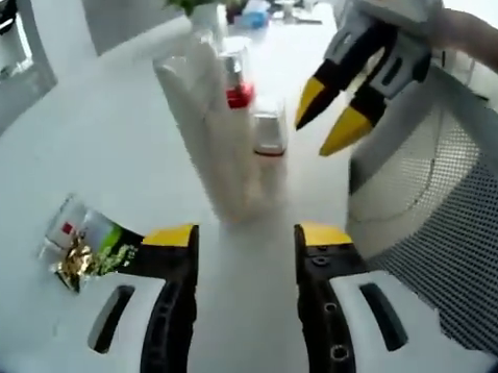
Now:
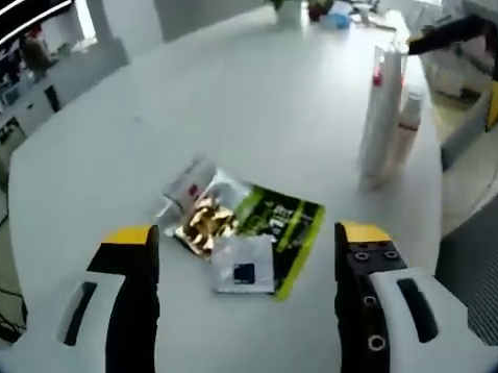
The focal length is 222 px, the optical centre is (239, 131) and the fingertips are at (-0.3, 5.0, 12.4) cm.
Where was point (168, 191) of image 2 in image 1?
[46, 230]
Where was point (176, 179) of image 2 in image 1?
[53, 218]
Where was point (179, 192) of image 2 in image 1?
[54, 231]
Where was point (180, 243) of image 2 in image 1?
[60, 279]
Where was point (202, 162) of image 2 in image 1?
[74, 199]
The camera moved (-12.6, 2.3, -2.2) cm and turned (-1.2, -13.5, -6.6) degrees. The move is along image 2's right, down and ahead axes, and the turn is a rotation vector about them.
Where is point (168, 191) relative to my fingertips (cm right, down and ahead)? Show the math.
Same point in image 1: (46, 230)
Lens distortion: too large to triangulate
Estimated depth ~ 26.7 cm
Right of the camera ~ -9.2 cm
Down from the camera ~ 7.6 cm
Offset = (right, down, depth) - fingertips = (-9.2, 7.6, 26.7) - (-0.3, 5.0, 12.4) = (-8.9, 2.6, 14.3) cm
Between the fingers? no
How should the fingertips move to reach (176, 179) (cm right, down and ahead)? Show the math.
Same point in image 1: (53, 218)
Lens distortion: too large to triangulate
Estimated depth ~ 27.9 cm
Right of the camera ~ -8.3 cm
Down from the camera ~ 6.3 cm
Offset = (right, down, depth) - fingertips = (-8.3, 6.3, 27.9) - (-0.3, 5.0, 12.4) = (-8.0, 1.3, 15.5) cm
Between the fingers? no
